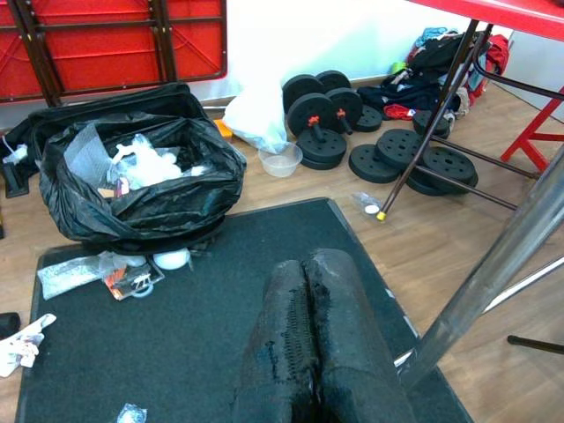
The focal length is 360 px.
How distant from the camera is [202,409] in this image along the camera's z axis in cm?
72.1

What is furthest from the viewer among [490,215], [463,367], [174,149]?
[490,215]

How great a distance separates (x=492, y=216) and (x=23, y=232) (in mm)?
1448

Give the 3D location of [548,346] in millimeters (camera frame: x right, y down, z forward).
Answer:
(591, 304, 789)

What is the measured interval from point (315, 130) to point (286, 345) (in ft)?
4.20

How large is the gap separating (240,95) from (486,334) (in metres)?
1.08

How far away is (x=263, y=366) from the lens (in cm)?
6.3

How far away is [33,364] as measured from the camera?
755 millimetres

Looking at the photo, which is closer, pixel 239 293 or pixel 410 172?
pixel 239 293

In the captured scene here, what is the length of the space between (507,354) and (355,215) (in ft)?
1.77

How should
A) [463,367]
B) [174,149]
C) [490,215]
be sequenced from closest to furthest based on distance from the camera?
[463,367] → [174,149] → [490,215]

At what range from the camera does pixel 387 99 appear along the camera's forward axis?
5.153 feet

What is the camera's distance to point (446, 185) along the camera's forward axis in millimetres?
1193

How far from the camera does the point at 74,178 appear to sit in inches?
31.93

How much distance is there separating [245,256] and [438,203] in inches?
27.34

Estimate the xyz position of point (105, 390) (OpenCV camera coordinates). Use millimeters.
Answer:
(-363, 371, 730)

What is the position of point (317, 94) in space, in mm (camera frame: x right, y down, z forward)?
(126, -415, 1289)

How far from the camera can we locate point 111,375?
75.1 centimetres

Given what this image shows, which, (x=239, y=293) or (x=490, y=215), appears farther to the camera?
(x=490, y=215)

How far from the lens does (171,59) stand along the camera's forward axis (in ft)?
3.79

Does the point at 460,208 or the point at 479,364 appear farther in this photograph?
the point at 460,208

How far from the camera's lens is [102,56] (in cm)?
111.4

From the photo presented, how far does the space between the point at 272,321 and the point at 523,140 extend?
1581 millimetres
